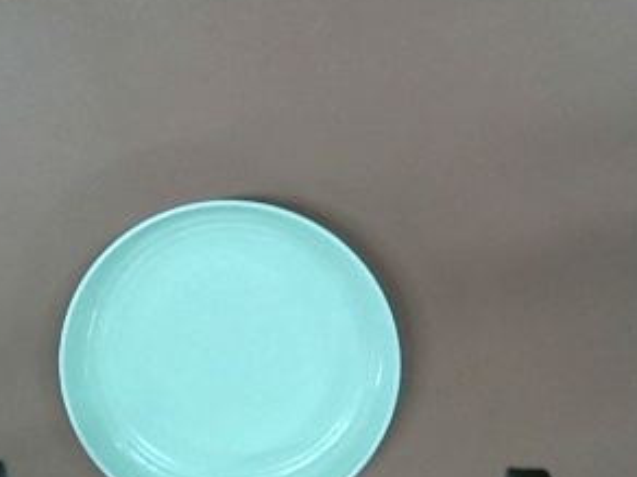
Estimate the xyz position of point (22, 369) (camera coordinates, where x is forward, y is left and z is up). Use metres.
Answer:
(0.525, 0.182, -0.080)

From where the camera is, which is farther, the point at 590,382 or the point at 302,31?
the point at 590,382

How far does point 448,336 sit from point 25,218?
0.264m

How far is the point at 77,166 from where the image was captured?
49.8cm

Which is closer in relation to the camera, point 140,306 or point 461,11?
point 461,11

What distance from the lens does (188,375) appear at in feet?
1.709

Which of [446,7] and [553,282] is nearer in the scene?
[446,7]

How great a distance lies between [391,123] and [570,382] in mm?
194

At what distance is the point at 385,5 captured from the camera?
478 mm

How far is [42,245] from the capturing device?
509 millimetres

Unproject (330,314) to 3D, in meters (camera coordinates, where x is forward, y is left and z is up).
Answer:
(0.511, -0.007, -0.045)

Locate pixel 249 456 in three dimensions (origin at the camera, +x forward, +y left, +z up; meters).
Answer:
(0.530, 0.042, -0.133)

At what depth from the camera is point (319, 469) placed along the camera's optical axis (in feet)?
1.716

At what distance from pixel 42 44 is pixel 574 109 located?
31.3 centimetres

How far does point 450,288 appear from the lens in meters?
0.512

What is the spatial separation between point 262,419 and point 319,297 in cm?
8.5

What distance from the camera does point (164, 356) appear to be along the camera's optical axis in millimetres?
518

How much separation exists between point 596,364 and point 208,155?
26.8cm

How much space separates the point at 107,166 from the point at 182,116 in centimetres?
5.4

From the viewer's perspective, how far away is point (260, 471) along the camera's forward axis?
529 millimetres

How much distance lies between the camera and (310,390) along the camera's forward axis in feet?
1.711
